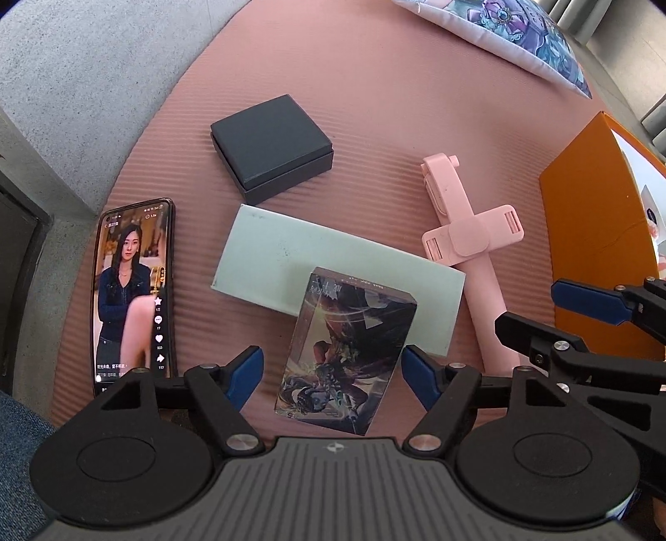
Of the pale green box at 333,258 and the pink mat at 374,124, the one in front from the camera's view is the pale green box.
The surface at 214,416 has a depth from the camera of 69 mm.
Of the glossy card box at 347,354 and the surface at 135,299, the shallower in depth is the glossy card box at 347,354.
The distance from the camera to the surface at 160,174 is 231 mm.
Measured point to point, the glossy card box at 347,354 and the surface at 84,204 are 248 mm apart.
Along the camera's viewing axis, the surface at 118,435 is 52 mm out.
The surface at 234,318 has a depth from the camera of 203 mm.
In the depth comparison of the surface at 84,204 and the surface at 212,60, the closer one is the surface at 84,204.
